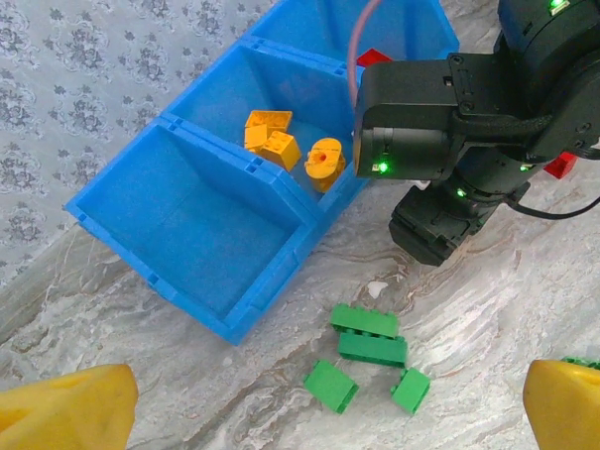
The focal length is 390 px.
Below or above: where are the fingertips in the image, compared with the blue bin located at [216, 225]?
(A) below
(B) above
(A)

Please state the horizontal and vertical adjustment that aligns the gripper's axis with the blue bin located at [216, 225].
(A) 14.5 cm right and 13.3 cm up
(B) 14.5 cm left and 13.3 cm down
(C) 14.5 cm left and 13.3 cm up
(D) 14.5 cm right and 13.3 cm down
(B)

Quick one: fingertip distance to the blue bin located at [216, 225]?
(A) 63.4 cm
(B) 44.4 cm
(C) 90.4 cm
(B)

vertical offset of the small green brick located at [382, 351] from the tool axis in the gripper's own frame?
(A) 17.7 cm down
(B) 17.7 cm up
(A)

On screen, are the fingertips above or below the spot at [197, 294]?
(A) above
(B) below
(B)

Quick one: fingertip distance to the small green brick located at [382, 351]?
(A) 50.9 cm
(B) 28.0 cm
(B)

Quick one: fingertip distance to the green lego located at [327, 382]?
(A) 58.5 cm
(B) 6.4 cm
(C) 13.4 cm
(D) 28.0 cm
(D)

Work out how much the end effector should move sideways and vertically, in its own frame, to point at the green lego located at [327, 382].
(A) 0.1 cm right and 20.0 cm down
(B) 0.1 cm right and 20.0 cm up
(A)

